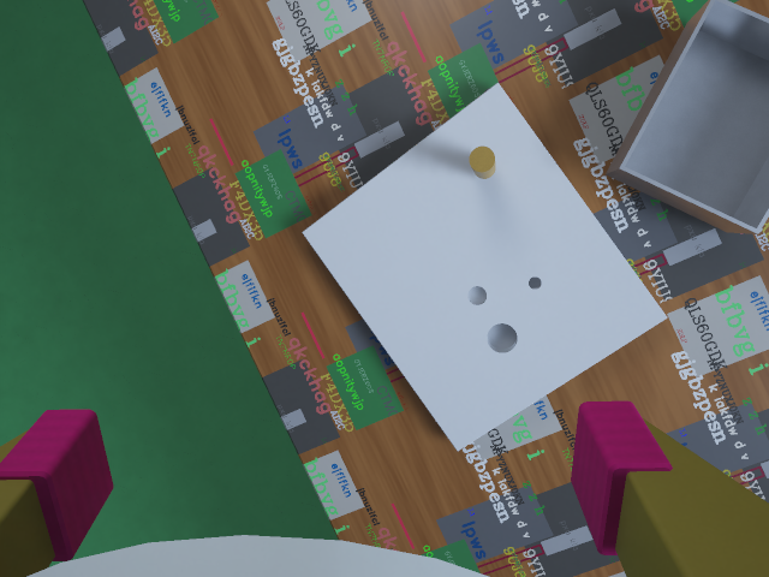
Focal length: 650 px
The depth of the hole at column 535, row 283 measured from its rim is 0.9 centimetres.
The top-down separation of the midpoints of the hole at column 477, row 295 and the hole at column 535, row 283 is 3.8 centimetres.
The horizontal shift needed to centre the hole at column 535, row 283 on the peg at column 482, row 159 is 8.2 centimetres.
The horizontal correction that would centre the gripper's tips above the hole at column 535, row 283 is 4.9 centimetres.
